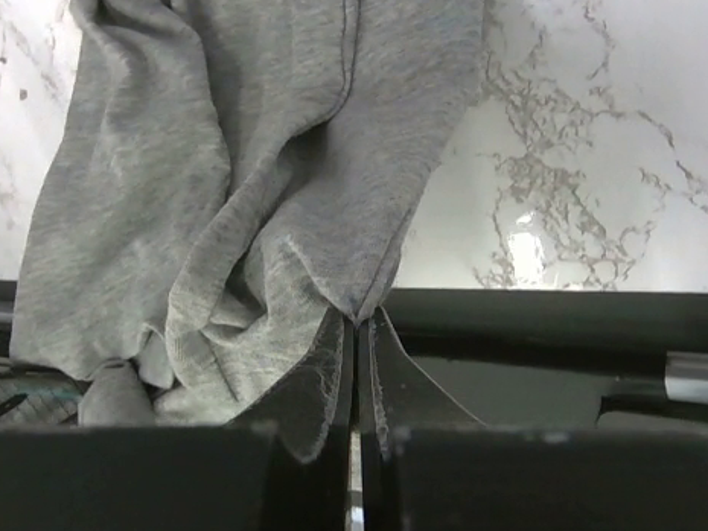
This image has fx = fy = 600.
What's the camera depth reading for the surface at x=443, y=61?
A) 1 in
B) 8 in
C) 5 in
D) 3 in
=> B)
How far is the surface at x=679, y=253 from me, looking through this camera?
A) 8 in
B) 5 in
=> A)
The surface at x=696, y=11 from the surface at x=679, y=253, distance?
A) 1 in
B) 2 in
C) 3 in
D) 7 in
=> C)
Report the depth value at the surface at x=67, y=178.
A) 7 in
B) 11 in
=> B)
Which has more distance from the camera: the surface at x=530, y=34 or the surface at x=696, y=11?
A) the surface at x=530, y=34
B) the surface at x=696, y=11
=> A)
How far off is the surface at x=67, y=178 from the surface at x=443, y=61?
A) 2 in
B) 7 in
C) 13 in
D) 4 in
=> B)
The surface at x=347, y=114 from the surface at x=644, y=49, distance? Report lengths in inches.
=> 4 in
